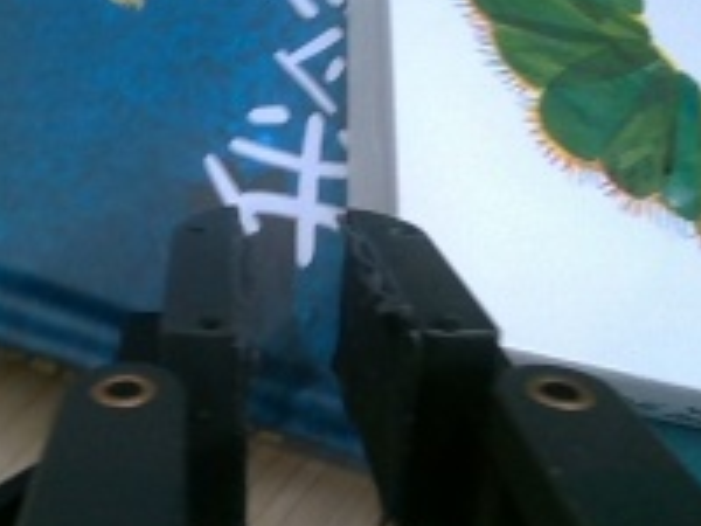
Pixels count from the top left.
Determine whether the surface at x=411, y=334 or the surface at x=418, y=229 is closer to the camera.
The surface at x=411, y=334
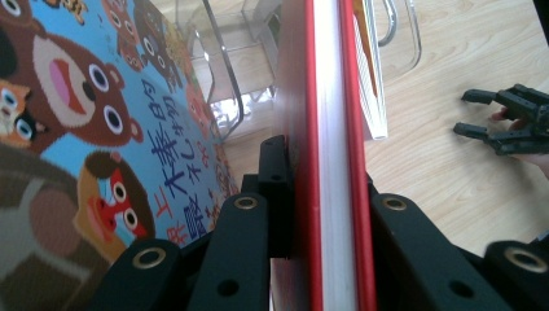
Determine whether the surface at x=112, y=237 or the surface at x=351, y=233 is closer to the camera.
The surface at x=351, y=233
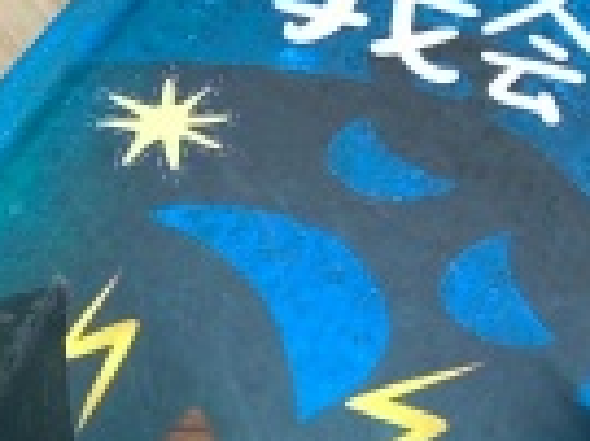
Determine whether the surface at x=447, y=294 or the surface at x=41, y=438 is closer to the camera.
The surface at x=41, y=438
